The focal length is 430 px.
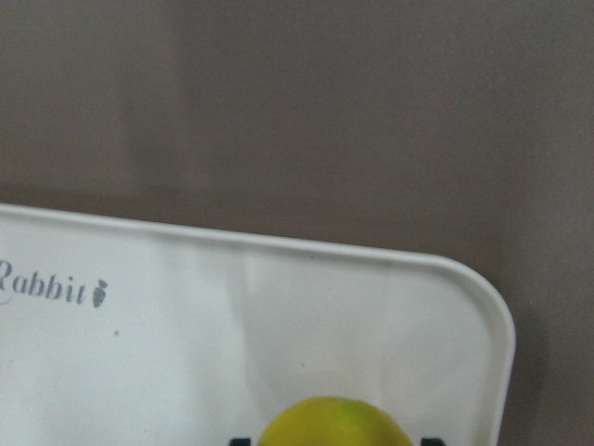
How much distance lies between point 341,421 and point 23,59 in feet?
0.717

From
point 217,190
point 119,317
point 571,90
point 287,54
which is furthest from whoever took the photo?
point 119,317

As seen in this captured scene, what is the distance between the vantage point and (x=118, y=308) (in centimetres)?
22.5

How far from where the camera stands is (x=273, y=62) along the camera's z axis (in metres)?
0.179

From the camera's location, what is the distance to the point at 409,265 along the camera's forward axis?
7.08 inches

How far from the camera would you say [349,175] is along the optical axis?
0.595 feet

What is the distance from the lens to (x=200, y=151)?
19.6 centimetres

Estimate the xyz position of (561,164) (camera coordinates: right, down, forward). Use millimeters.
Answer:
(99, -21, 161)

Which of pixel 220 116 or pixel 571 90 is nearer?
pixel 571 90

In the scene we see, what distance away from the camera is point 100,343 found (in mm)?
233

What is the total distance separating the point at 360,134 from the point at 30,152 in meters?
0.169

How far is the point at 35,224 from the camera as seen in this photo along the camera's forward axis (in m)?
0.227

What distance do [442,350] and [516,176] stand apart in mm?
79

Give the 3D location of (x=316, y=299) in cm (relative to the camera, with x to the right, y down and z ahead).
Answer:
(0.8, 3.6, 19.6)

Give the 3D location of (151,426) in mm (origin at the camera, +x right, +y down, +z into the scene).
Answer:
(-81, 113, 236)

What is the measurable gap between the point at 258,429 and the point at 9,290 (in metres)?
0.159

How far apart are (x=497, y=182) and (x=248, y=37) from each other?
117 mm

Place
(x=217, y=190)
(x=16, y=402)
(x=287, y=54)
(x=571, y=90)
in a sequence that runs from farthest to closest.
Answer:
(x=16, y=402) > (x=217, y=190) > (x=287, y=54) > (x=571, y=90)

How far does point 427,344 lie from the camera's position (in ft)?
0.612

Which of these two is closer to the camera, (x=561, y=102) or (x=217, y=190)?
(x=561, y=102)

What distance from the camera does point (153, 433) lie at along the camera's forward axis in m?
0.237

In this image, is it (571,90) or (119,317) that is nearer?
(571,90)

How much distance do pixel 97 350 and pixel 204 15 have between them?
18.1 cm
